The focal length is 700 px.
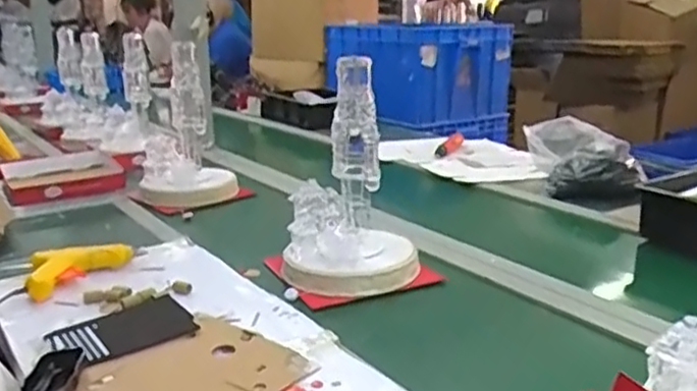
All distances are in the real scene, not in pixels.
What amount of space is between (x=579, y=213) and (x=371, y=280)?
67.2 cm

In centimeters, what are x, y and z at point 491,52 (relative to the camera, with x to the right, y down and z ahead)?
(54.0, -54.0, 265.6)

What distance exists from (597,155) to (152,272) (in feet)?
3.08

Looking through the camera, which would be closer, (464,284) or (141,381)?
(141,381)

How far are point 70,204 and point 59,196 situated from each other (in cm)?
3.5

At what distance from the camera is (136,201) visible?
5.037 feet

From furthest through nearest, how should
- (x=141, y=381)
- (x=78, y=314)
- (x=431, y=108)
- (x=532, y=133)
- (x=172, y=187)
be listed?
1. (x=431, y=108)
2. (x=532, y=133)
3. (x=172, y=187)
4. (x=78, y=314)
5. (x=141, y=381)

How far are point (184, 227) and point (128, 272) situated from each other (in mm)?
312

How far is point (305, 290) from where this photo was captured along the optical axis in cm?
104.2

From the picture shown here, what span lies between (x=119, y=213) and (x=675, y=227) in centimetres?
108.2

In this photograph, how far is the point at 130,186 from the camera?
5.193 ft

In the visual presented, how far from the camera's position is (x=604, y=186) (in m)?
1.50

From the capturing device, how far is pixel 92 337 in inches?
37.87

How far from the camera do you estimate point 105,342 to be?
3.179 ft

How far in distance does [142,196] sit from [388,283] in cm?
68.8

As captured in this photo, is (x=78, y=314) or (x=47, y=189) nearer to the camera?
(x=78, y=314)

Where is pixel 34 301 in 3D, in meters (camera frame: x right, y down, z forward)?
(-0.463, 0.157, 1.038)

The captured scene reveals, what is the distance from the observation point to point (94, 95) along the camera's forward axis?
2206 millimetres

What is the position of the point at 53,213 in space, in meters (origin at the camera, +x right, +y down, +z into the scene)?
(-0.632, 0.038, 1.509)

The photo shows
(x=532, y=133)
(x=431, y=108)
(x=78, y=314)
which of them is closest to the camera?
(x=78, y=314)

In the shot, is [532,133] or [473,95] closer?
[532,133]

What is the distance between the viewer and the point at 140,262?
115.6 cm

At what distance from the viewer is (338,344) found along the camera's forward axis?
890 millimetres
